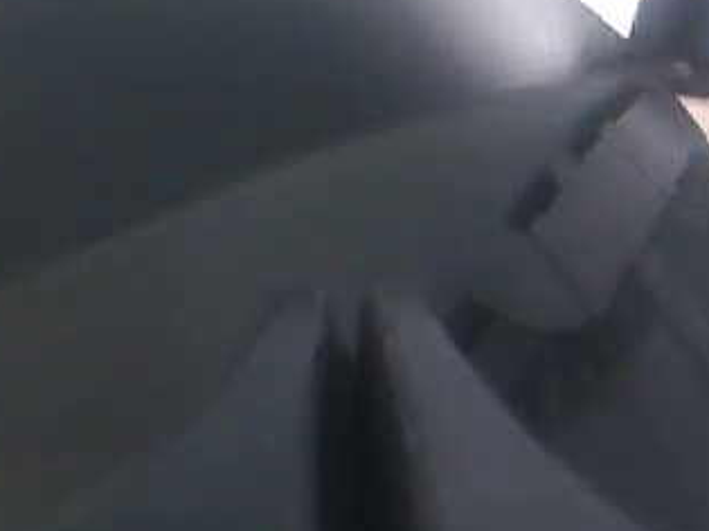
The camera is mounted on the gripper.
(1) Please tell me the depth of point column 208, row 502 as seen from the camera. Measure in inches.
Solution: approx. 3.0 inches
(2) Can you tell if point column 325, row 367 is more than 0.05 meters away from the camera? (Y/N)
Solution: Y
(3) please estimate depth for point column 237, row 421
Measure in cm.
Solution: approx. 8.8 centimeters
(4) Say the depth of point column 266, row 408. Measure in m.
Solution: approx. 0.090 meters
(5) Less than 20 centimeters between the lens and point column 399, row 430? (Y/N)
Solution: Y
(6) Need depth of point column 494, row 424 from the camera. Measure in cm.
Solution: approx. 8.9 centimeters
